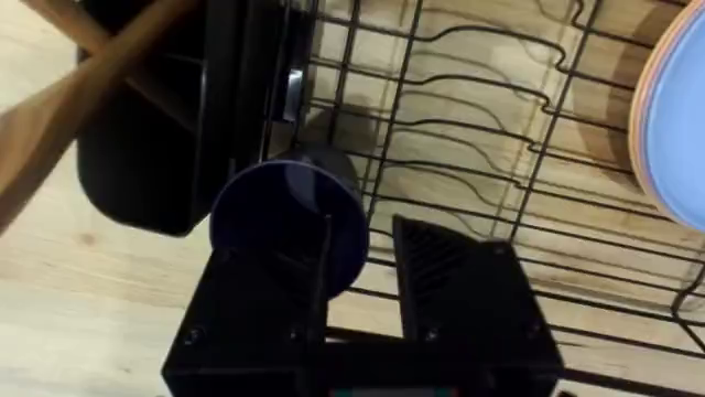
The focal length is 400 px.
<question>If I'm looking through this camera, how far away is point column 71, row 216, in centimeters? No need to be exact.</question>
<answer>About 32 cm.</answer>
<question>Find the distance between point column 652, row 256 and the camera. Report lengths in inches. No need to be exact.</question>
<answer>Approximately 13 in.</answer>
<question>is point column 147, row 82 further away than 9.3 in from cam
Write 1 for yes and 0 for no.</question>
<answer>0</answer>
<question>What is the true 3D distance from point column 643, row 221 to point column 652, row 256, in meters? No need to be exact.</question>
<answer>I'd say 0.03 m.</answer>
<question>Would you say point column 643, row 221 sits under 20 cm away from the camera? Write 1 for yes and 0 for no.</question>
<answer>0</answer>
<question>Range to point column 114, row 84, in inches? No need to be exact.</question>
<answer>Close to 6 in.</answer>
